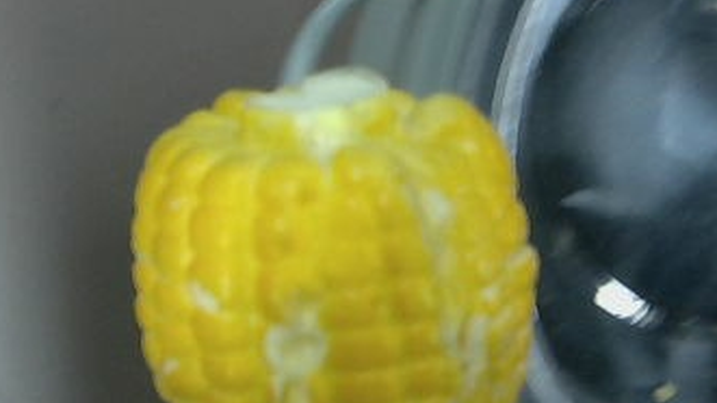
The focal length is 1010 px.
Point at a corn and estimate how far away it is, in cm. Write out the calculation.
Position in the image: (339, 265)
Endpoints: (144, 334), (529, 334)
Size in the image = 529 − 144 = 385 px
Actual size ≈ 4.8 cm
Distance = focal length × actual size / size in the image = 1010 × 4.8 / 385 = 12.6 cm
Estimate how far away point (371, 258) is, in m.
0.115
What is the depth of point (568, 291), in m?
0.328
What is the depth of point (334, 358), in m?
0.115
